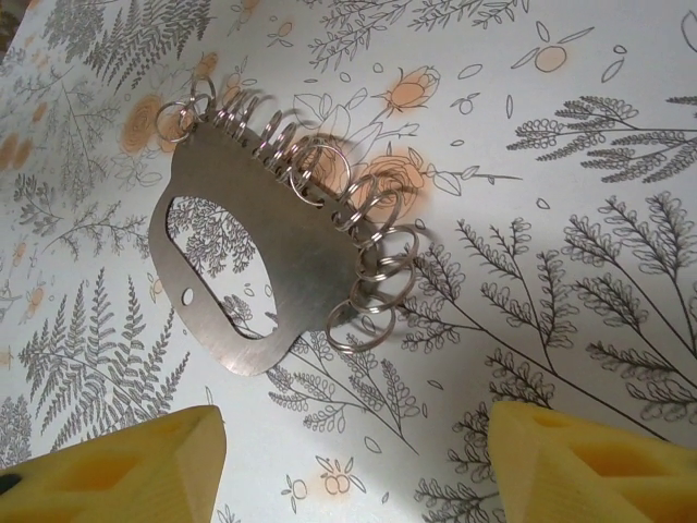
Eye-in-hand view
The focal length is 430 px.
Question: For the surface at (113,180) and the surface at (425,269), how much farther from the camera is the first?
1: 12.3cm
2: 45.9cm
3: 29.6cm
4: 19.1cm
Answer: 1

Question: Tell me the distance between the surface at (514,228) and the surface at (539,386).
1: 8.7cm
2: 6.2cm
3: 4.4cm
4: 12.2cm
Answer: 3

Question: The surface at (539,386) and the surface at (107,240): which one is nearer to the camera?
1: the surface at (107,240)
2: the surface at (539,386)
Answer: 2

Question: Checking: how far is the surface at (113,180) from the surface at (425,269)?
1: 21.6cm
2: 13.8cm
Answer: 1

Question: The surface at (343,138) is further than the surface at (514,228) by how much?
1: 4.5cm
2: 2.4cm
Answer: 1

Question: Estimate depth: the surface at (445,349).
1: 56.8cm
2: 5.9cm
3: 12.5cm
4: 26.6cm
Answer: 3

